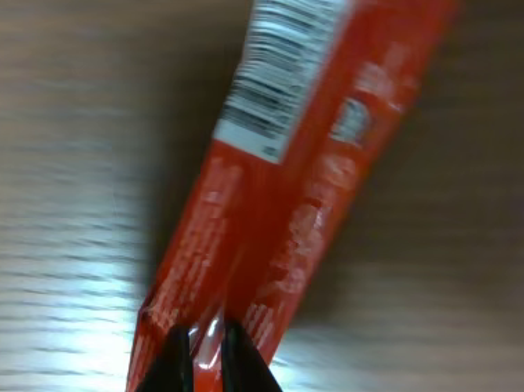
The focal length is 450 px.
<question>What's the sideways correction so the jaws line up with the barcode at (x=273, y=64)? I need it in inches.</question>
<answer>0.5 inches right.</answer>
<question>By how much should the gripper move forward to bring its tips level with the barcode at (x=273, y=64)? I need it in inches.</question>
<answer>0.3 inches.</answer>
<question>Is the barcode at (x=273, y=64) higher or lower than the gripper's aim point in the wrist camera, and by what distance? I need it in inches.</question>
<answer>2.4 inches up.</answer>
